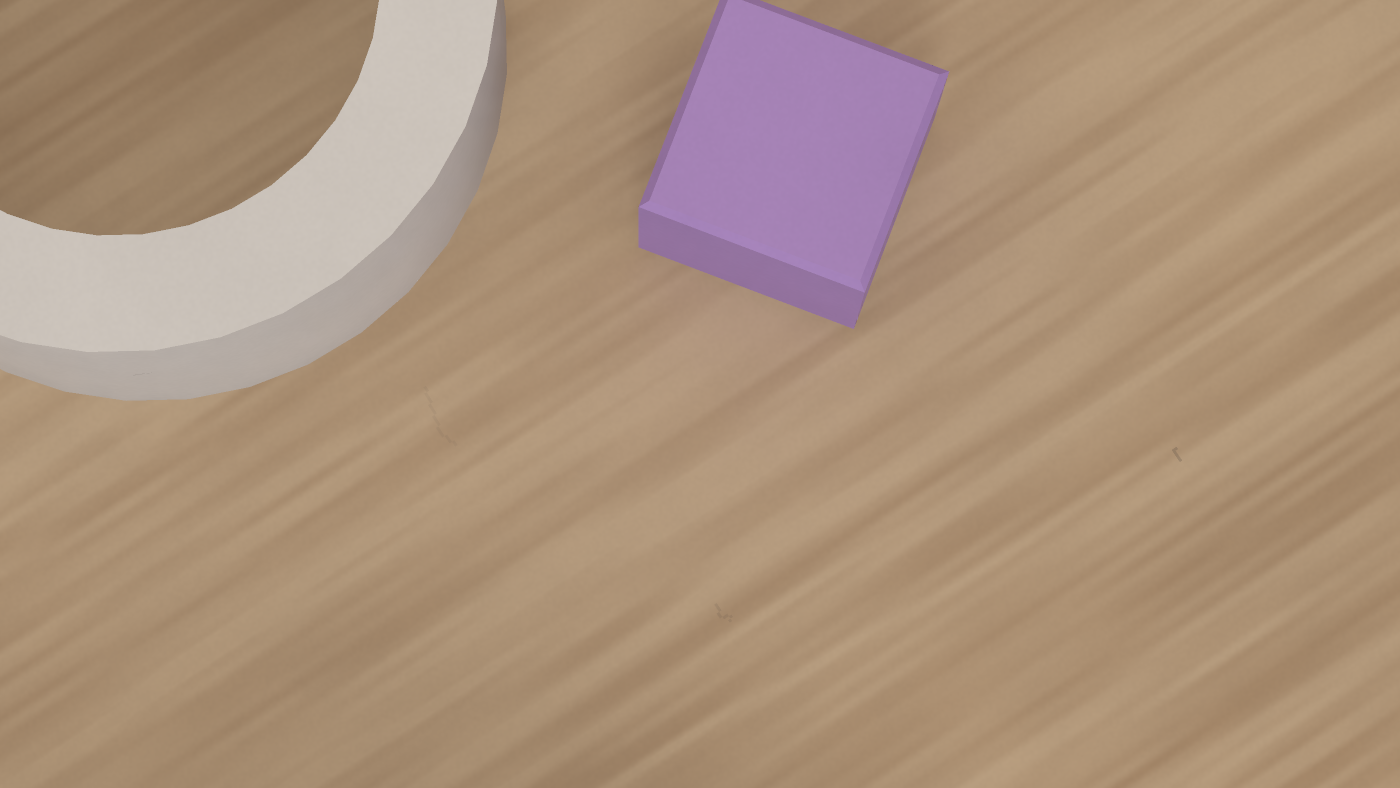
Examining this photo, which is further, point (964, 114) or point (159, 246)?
point (964, 114)

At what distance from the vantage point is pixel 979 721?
0.671 meters

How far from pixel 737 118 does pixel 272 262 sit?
0.072 metres

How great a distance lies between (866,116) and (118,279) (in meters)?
0.112

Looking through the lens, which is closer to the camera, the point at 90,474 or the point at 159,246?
the point at 159,246

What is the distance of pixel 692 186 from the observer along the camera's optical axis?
0.646 m

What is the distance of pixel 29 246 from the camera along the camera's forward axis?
631 mm

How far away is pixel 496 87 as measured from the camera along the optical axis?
26.17 inches

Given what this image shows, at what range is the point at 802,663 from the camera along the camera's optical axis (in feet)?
2.205

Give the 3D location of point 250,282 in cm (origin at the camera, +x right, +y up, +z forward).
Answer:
(-6.4, 1.6, 63.1)

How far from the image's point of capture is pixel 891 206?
25.46 inches

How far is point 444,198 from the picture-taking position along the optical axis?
65.2 centimetres

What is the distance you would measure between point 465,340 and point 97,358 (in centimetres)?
6.7

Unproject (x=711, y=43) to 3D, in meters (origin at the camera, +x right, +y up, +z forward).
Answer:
(0.002, 0.052, 0.650)

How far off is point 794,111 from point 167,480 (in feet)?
0.372

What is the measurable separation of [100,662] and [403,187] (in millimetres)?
94

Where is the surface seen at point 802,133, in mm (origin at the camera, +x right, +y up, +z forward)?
(15, 38, 648)

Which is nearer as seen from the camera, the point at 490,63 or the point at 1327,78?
the point at 490,63

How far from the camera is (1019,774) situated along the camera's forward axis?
26.37 inches

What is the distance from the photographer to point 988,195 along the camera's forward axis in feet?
2.241
